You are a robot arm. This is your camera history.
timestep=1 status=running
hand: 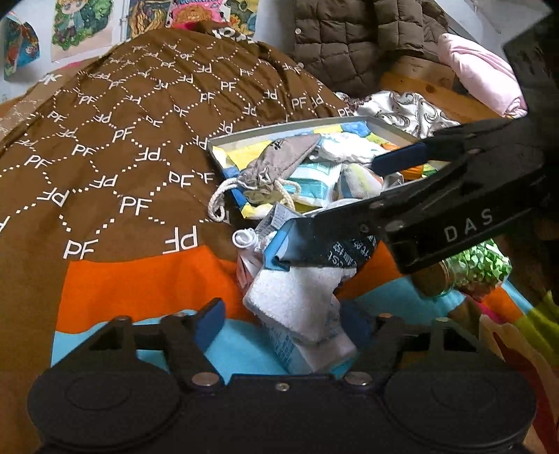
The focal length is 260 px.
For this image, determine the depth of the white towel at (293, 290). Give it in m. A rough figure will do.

0.16

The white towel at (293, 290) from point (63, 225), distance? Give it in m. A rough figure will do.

0.22

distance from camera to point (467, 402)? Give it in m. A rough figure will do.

0.04

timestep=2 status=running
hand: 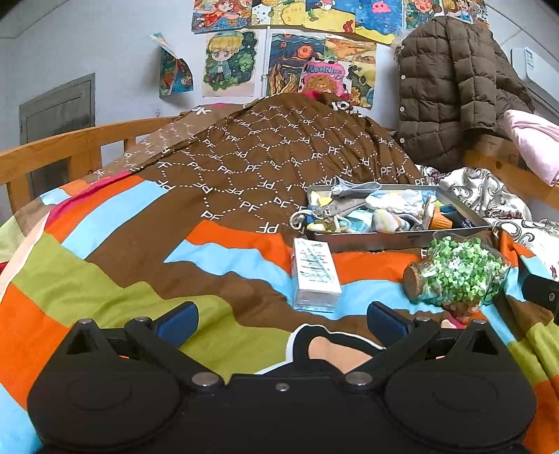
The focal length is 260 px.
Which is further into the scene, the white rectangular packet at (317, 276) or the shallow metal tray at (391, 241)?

shallow metal tray

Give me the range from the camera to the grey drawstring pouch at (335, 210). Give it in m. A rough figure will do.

0.46

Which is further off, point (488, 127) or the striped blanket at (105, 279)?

point (488, 127)

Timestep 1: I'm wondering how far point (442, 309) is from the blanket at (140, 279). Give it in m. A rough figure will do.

0.28

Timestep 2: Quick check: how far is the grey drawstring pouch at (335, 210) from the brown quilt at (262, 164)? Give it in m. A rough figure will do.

0.25

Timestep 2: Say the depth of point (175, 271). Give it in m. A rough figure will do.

0.29

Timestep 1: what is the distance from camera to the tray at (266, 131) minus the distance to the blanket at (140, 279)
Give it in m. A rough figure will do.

0.27

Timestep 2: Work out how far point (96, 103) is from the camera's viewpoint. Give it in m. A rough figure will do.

1.13

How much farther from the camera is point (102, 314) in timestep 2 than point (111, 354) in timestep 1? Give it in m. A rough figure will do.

0.12

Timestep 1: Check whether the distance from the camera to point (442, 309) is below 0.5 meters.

yes

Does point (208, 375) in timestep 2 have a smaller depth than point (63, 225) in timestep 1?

yes

